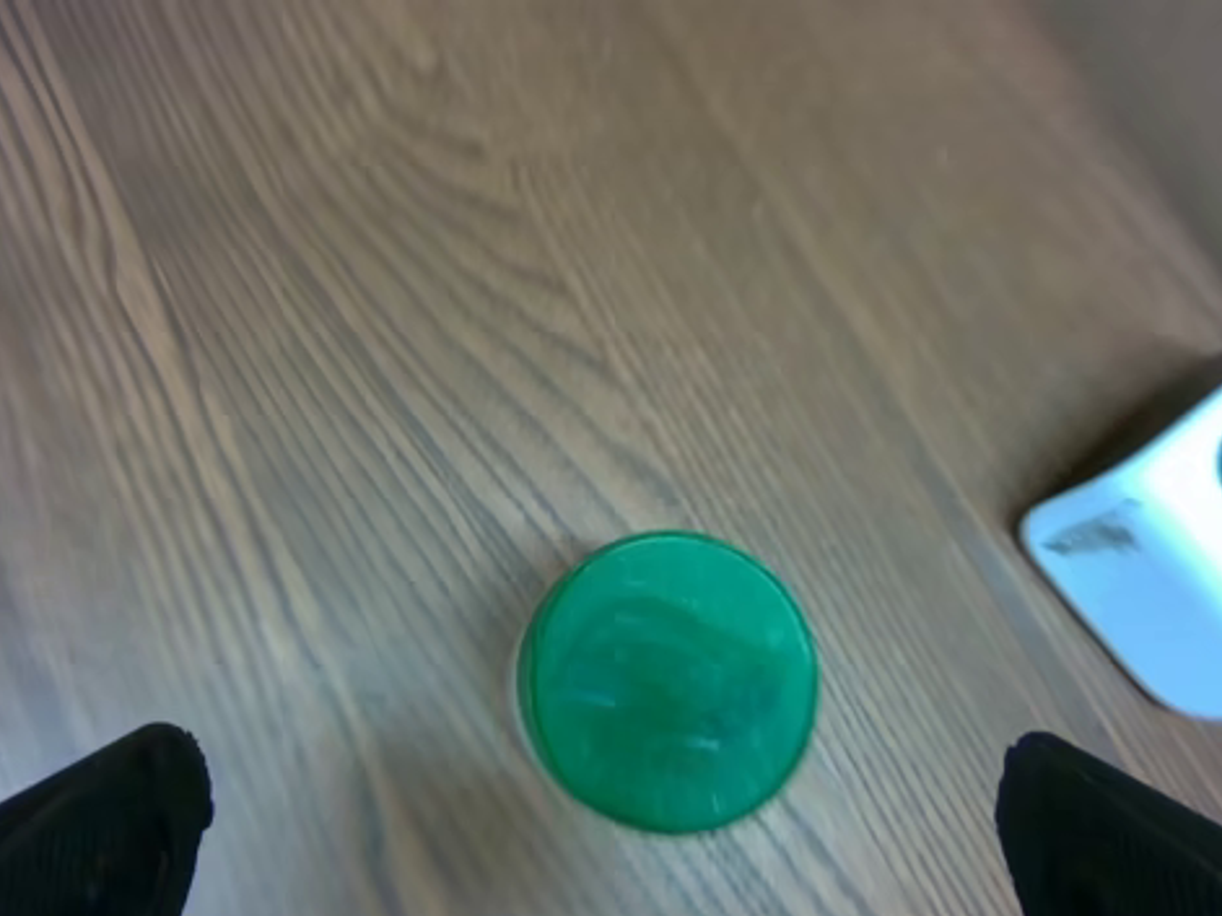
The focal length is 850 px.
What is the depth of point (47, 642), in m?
0.242
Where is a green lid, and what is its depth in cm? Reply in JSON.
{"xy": [662, 660], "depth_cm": 18.0}
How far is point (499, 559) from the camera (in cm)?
26.7
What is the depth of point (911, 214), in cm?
32.7
